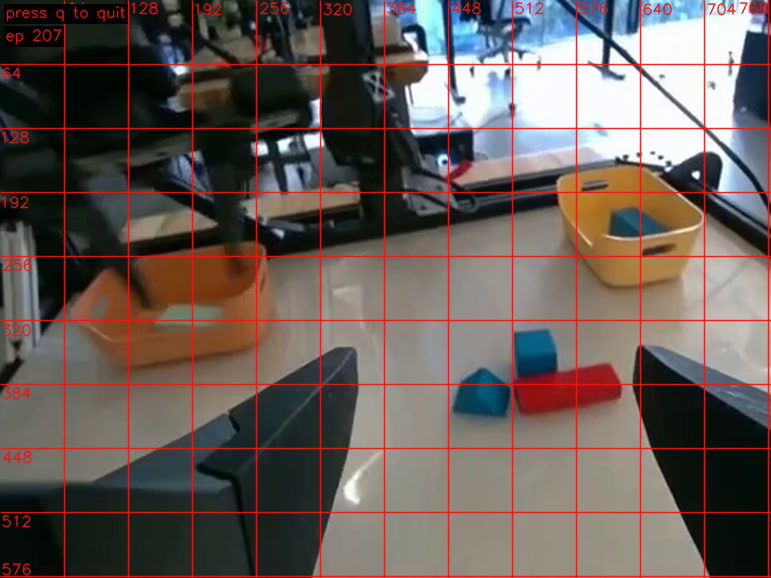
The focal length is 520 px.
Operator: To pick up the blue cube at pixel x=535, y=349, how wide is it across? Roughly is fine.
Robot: Just about 3 centimetres.
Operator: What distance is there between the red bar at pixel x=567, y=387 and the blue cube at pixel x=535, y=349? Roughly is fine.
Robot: It's about 4 centimetres.
